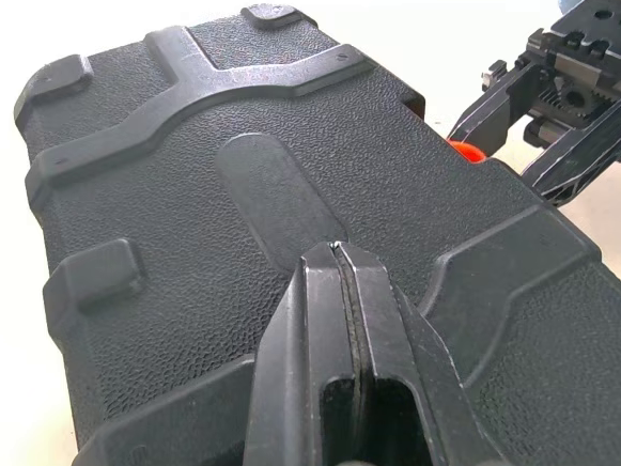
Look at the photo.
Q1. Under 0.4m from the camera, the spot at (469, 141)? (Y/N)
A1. Y

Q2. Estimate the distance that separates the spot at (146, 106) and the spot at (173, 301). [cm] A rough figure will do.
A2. 8

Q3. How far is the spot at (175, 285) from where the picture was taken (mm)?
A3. 111

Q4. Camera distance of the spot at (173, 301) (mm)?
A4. 108

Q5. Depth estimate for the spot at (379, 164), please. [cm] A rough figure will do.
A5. 14

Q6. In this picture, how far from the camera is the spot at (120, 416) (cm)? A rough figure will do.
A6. 9

